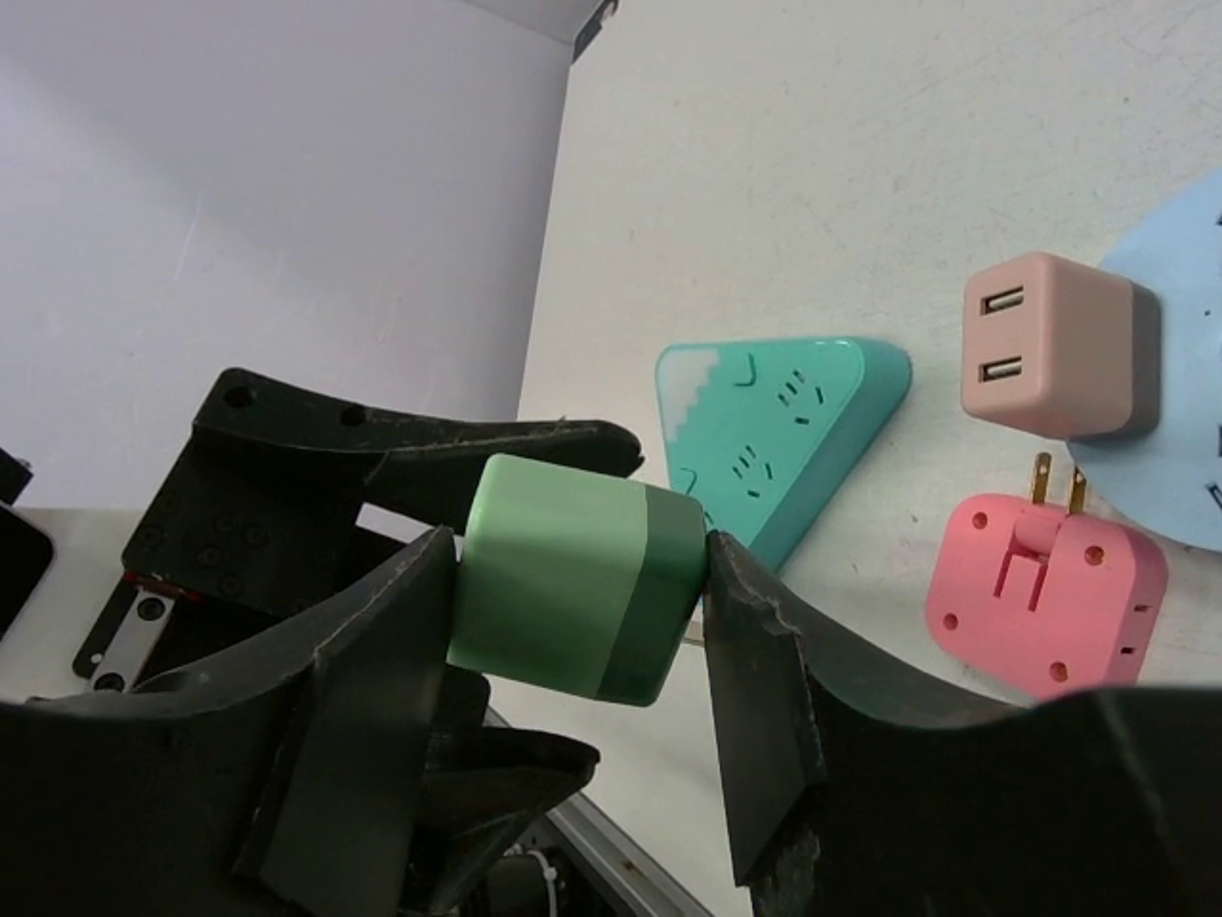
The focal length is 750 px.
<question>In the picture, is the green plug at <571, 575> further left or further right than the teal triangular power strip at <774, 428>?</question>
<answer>Left</answer>
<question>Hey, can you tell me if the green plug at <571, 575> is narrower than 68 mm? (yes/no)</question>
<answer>Yes</answer>
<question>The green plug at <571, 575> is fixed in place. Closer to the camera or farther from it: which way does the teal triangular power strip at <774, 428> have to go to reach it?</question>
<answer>Closer</answer>
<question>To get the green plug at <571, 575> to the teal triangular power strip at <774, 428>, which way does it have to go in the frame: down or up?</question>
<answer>Up</answer>
